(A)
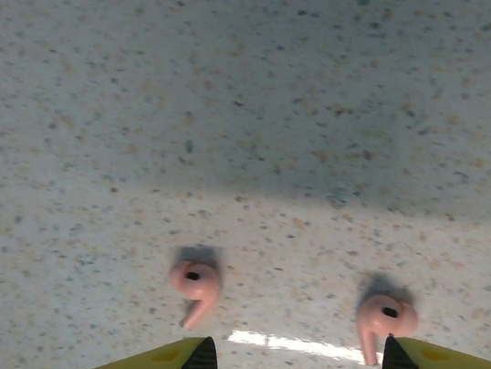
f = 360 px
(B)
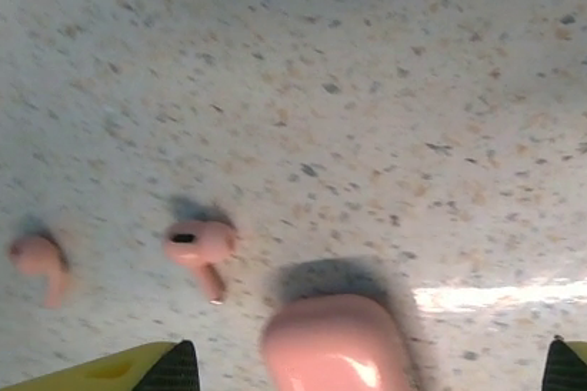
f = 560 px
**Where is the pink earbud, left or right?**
left

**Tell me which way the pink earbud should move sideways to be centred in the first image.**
left

